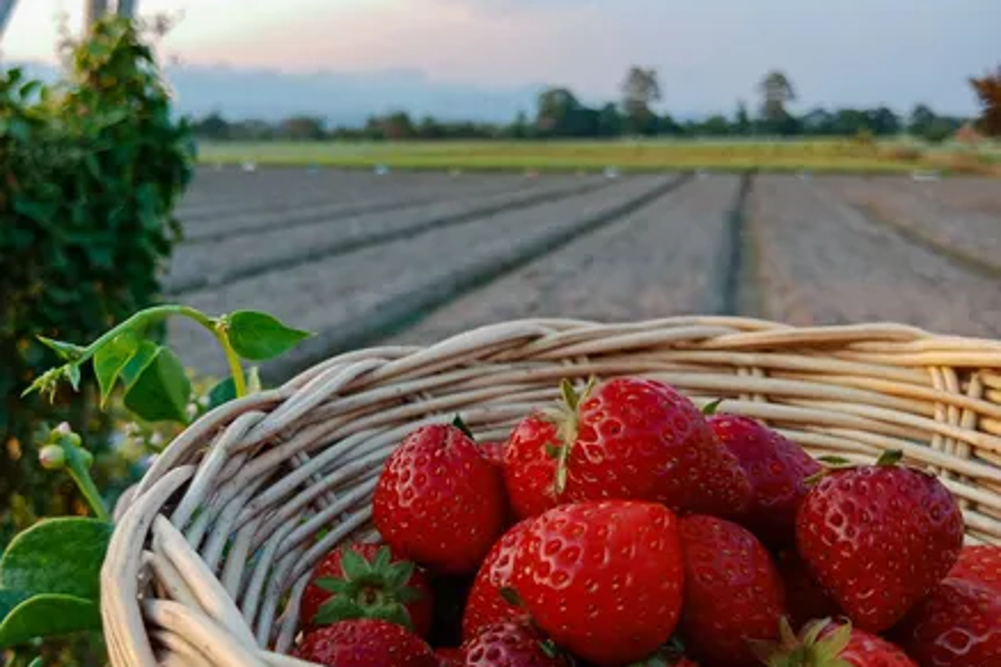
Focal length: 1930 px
Quick one: depth of the green foliage at 46,583?
16.4 inches

From the camera's point of view, which is nearer: the strawberry at 642,450 or point 942,374?
The strawberry at 642,450

How far is point 839,530 from me, looking through this camera?
16.3 inches

Where along the depth axis is point 757,448, counting from the camera?
17.8 inches

I need to know if point 912,615 is closer than 7 inches to the camera.
No

How far off is the green foliage at 46,583 from the strawberry at 642,450?
5.2 inches

